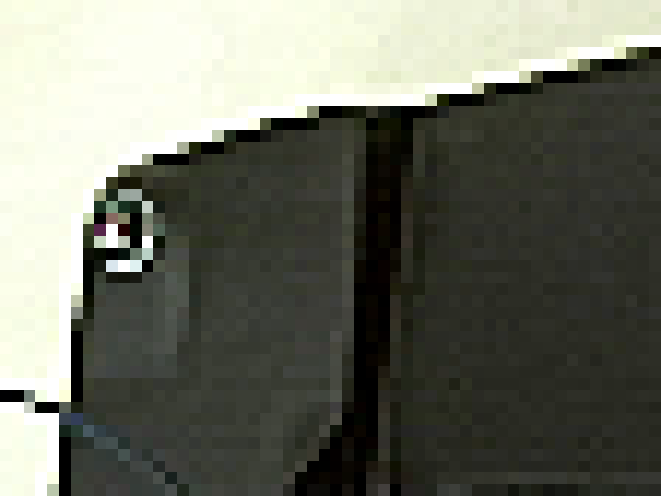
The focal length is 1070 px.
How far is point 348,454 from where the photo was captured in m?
0.562

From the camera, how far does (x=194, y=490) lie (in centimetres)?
61.5

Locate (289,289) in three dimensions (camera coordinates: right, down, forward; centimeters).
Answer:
(-2.2, 2.4, 61.3)

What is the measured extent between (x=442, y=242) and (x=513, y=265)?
0.168ft

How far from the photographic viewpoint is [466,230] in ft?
1.957

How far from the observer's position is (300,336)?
59.6cm

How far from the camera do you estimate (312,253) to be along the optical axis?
0.608 metres

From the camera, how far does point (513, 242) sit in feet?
1.885

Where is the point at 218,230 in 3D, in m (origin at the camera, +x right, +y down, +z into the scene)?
(-0.065, -0.010, 0.660)

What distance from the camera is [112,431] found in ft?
2.163

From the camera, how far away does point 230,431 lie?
0.610m

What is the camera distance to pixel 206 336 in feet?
2.109

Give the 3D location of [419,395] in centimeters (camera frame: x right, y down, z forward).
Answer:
(4.8, 8.0, 57.4)

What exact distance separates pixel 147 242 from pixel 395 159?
0.166 m
